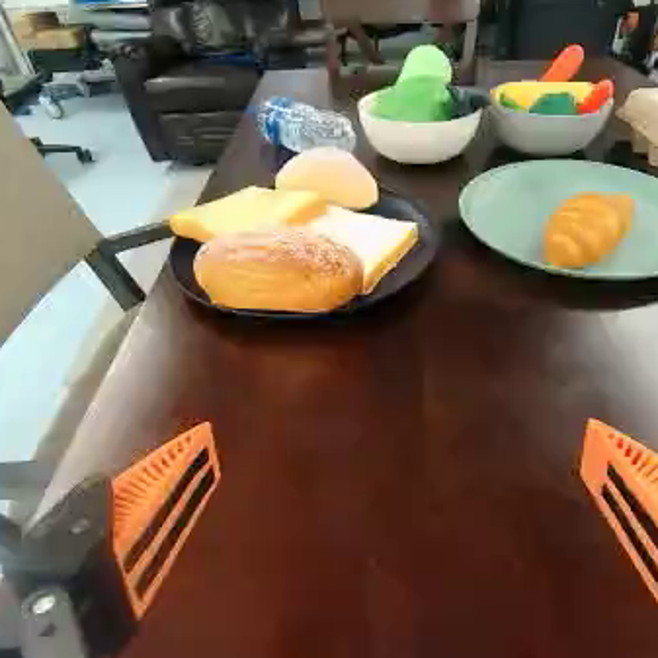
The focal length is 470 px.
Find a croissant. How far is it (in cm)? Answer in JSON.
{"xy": [590, 229], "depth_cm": 42.0}
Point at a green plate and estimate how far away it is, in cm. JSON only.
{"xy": [498, 211], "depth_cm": 50.6}
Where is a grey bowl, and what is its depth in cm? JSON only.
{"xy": [547, 129], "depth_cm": 59.2}
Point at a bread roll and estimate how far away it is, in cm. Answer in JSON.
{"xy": [278, 270], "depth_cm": 34.1}
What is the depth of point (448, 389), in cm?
32.5
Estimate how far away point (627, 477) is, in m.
0.147
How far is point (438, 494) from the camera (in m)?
0.264
